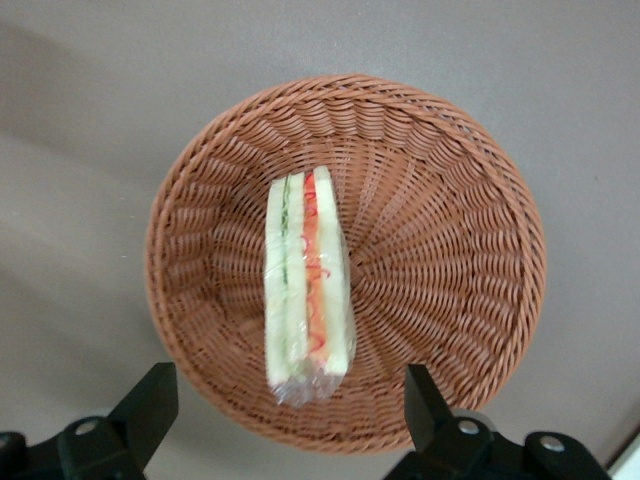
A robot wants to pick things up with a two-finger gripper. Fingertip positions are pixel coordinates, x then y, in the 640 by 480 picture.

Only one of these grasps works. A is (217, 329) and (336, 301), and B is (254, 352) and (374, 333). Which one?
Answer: B

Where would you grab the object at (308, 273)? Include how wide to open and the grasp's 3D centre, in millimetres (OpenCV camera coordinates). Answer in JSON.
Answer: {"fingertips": [[251, 328], [369, 317]], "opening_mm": 75, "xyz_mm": [-8, 48, 242]}

